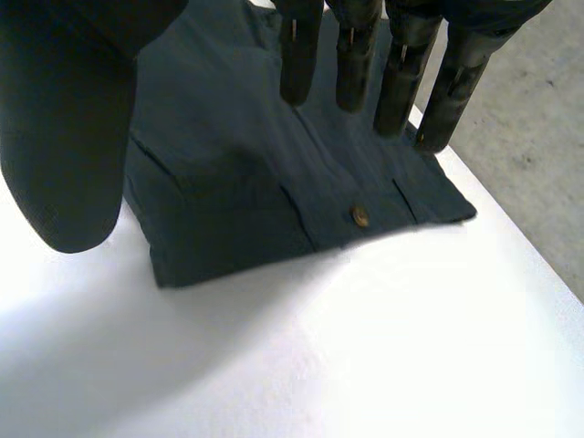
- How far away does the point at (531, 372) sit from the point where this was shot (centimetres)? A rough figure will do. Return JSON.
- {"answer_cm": 33}
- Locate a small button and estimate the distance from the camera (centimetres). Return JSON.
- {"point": [360, 216], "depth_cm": 31}
